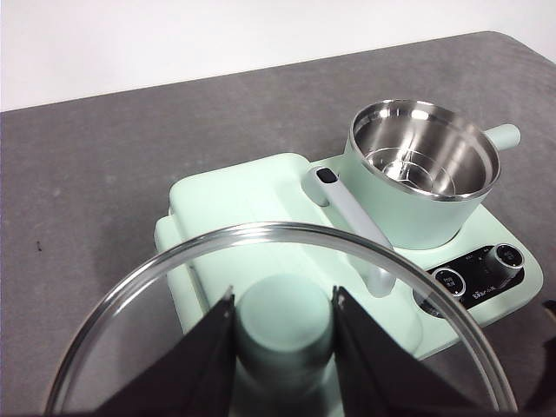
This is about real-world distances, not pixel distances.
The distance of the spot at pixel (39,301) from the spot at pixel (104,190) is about 0.161 m.
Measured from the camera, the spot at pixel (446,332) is 0.366 m away.
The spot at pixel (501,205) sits 0.570 m from the camera.
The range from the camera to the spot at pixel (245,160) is 0.576 m.
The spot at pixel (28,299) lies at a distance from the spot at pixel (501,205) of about 0.604 m.
